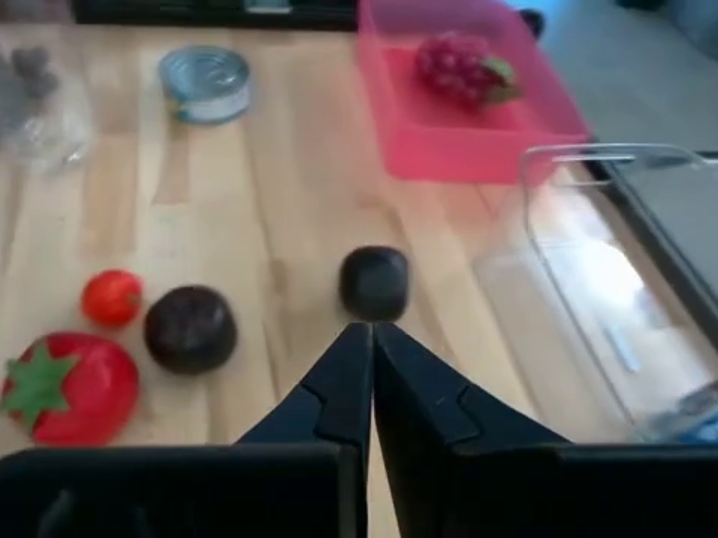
From where this photo was taken, how far away is the spot at pixel (269,190)? Use centimetres. Digits only.
42.6
From where this photo was taken, how far away is the spot at pixel (24,117)? Use centimetres. Digits only.
35.3
From where this photo was taken, how far away is the spot at pixel (50,26)? Use centimetres. Digits only.
32.4
From where this photo was taken, how far away is the spot at pixel (208,353)? Use centimetres. Digits only.
28.6
From where this photo was taken, how far away is the spot at pixel (536,233)? Use centimetres. Digits only.
45.5
From where this photo was taken, how far away is the spot at pixel (27,57)? Use centimetres. Digits only.
32.5
Please report the distance between the lens and the spot at pixel (329,380). Use centimetres. Digits only.
7.7
Quick check: how far is the spot at pixel (208,353) from the spot at pixel (50,26)? Use centimetres. Digits only.
25.6
